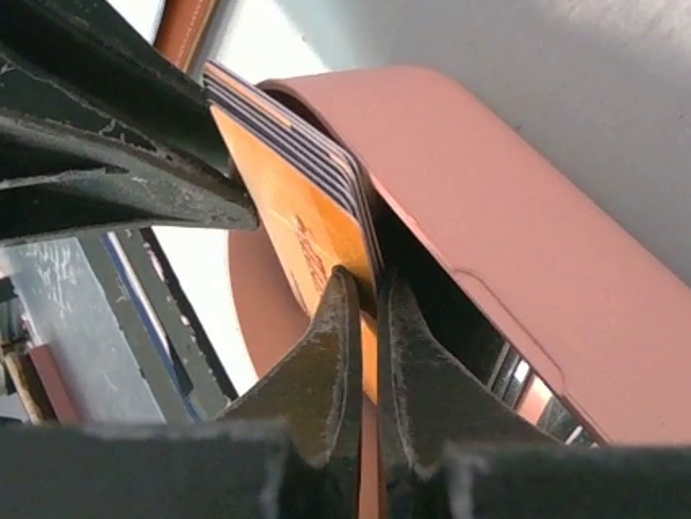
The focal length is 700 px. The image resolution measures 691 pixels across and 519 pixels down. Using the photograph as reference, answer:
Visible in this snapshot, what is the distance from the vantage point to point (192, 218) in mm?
184

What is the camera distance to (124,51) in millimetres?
164

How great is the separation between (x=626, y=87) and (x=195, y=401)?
343mm

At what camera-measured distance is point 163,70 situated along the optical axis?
0.168 meters

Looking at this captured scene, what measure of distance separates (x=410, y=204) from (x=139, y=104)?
84 millimetres

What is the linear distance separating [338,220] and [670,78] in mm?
65

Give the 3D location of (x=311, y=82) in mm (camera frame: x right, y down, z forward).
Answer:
(-7, -37, 143)

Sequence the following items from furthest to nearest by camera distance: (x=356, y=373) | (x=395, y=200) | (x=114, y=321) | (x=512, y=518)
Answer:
1. (x=114, y=321)
2. (x=395, y=200)
3. (x=356, y=373)
4. (x=512, y=518)

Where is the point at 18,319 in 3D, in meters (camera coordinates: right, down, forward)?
(-0.412, 0.075, 0.910)

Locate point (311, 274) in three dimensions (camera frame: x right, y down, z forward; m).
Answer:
(-0.008, 0.003, 0.163)

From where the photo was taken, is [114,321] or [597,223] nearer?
[597,223]

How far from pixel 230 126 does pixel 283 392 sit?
78mm

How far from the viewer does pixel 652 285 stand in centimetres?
11.6

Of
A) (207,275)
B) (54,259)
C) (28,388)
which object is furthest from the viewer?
(28,388)

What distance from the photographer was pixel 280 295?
8.13 inches

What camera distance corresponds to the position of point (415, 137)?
131 mm

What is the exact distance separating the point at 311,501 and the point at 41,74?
13.5cm

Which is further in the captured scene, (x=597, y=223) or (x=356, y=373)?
(x=597, y=223)

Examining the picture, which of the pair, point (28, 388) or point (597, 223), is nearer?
point (597, 223)

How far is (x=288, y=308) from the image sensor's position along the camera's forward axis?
0.208 m

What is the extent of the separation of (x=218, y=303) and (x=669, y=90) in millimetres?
256

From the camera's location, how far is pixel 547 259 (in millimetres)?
115

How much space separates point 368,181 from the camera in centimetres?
12.5
